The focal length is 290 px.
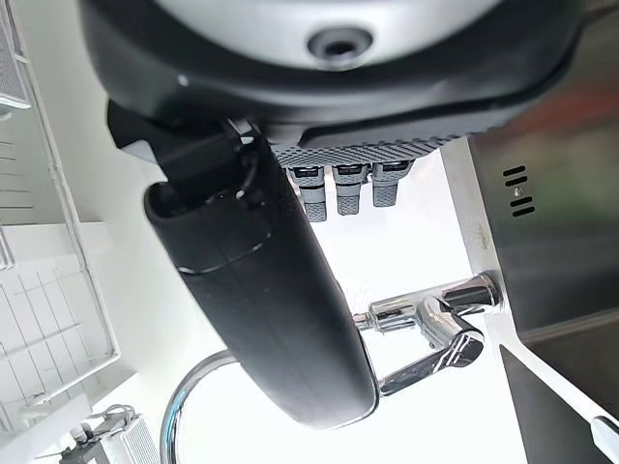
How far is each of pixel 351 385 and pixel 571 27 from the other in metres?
0.092

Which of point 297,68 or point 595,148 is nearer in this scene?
point 297,68

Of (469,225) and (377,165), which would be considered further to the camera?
(469,225)

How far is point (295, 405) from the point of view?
9.0cm

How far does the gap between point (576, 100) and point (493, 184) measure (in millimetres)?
88

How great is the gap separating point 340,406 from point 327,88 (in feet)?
0.288

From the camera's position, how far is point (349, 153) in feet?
0.316

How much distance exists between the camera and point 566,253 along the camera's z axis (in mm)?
252

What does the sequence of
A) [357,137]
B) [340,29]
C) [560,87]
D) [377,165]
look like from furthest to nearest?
[560,87] > [377,165] > [357,137] > [340,29]

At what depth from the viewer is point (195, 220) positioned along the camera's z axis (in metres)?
0.056

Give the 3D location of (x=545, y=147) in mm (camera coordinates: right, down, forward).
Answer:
(201, -80, 245)

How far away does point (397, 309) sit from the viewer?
303 millimetres

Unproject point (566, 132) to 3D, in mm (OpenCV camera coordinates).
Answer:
(214, -91, 240)

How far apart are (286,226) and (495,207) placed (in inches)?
10.43

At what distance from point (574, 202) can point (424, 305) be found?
0.154 metres

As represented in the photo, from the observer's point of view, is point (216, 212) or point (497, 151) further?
point (497, 151)

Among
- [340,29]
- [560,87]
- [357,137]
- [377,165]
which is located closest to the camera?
[340,29]

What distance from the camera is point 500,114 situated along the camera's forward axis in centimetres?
5.4

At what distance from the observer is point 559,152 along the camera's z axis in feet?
0.799

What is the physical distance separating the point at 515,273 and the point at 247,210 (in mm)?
291

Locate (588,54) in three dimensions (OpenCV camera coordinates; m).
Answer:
(0.227, -0.152, 0.230)

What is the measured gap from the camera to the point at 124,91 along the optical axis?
0.162 feet

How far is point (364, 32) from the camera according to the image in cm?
4.3
